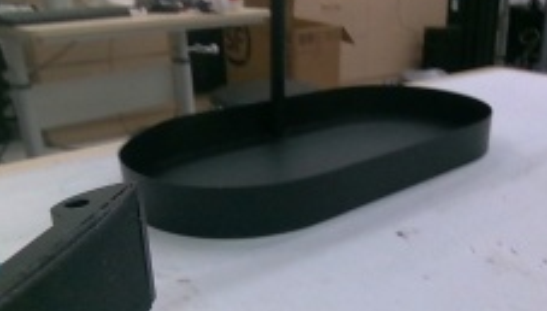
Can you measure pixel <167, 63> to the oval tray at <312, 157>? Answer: roughly 6.7 feet
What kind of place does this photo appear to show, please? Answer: It appears to be an indoor workspace, such as a workshop or lab.
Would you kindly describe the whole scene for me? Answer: A black, low-walled tray with rounded ends sits on a white tabletop, with a dark upright post rising from it. Part of a dark gripper shows at the lower left. Behind are another table and a brown box, all slightly blurry.
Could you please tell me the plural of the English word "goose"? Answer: Geese.
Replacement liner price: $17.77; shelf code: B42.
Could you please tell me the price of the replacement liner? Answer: The replacement liner costs $17.77.
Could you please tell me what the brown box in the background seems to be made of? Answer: Cardboard, it seems.
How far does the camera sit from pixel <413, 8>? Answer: roughly 11.6 feet
